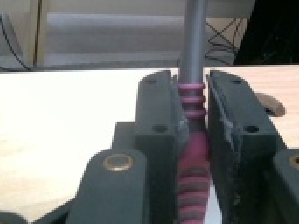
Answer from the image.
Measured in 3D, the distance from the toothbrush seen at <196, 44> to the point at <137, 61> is 176 centimetres.
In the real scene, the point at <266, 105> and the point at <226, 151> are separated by 39 centimetres, point to point.
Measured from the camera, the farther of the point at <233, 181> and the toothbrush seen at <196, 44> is the toothbrush seen at <196, 44>.
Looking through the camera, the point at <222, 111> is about 9 centimetres away.
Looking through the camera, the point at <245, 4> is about 187 centimetres away.
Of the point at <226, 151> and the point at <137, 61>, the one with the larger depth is the point at <137, 61>.
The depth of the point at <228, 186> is 8 centimetres.
